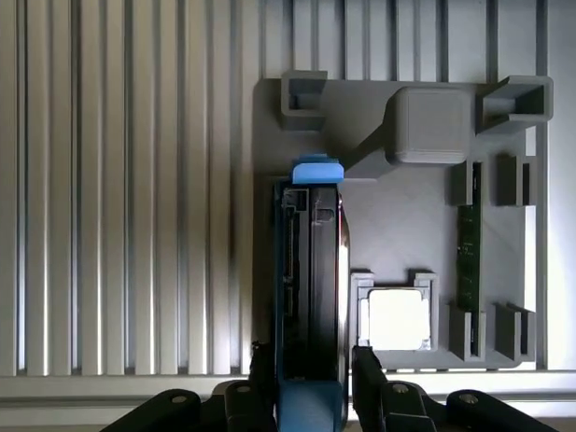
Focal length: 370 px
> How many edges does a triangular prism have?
Nine edges
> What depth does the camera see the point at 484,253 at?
Its depth is about 10.7 inches.
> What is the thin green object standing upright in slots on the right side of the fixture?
A circuit board
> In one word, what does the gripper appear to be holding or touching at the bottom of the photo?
Drive
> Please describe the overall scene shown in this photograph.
The photograph looks down on a grey fixture with several slots and holders, resting on a ribbed metallic surface. Black gripper fingers at the bottom are positioned around a dark, narrow device with blue parts at its ends. A thin green board and a bright, squarish item also sit in the fixture.
